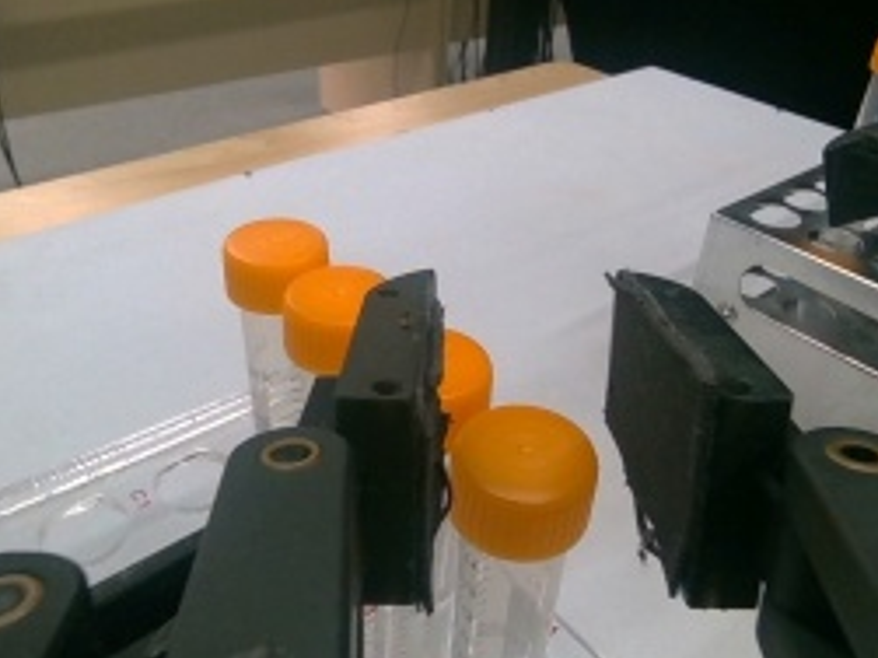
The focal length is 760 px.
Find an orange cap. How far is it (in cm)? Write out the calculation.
Location: (522, 474)
Opposite edges: (524, 407), (524, 558)
Span in the image = 558 - 407 = 151 px
Physical span ≈ 2.1 cm
Depth = focal length * physical span / span in the image = 760 * 2.1 / 151 = 10.6 cm
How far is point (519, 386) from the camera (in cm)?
30.9
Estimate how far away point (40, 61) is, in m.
1.407
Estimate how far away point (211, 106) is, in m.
2.445
